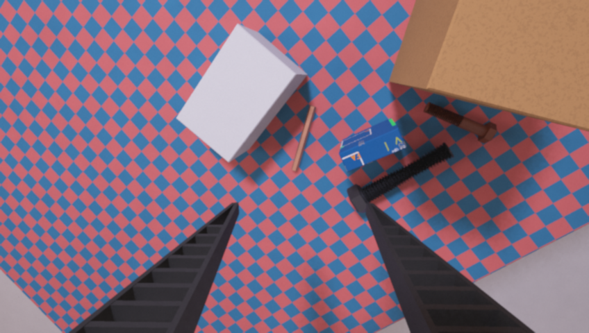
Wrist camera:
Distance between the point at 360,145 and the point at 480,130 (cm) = 11
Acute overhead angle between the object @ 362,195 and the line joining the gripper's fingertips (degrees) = 35
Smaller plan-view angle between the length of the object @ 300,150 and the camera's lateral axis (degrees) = 74
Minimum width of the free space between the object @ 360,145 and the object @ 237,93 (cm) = 6
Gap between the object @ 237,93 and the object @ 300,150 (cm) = 2
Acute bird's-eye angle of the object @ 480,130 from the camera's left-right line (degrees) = 22
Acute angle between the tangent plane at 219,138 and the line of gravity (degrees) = 90
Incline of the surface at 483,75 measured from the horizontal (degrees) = 0
